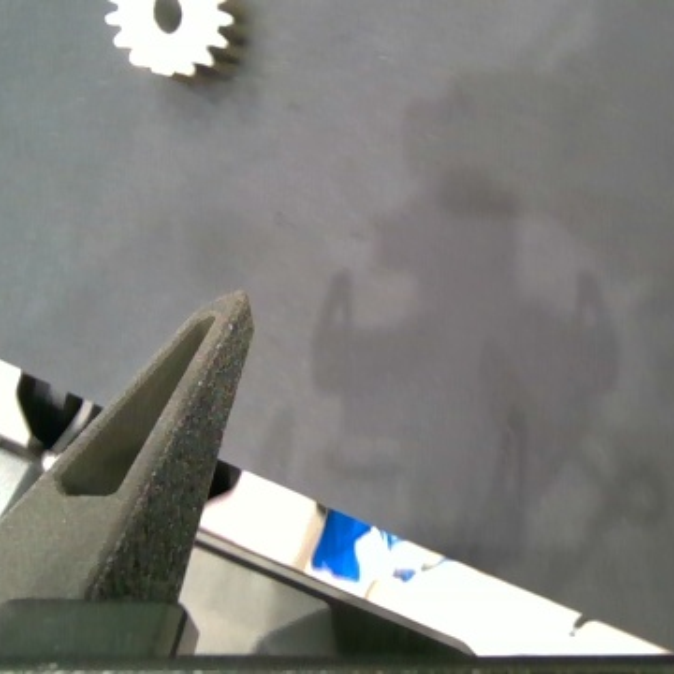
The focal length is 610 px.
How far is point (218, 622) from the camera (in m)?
0.342
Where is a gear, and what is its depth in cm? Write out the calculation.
Pixel: (169, 53)
Edge pixels: (115, 38), (227, 38)
Span in the image = 227 - 115 = 112 px
Physical span: about 4.0 cm
Depth = focal length * physical span / span in the image = 610 * 4.0 / 112 = 21.8 cm
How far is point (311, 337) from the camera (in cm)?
26.6
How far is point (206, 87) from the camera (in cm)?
24.3
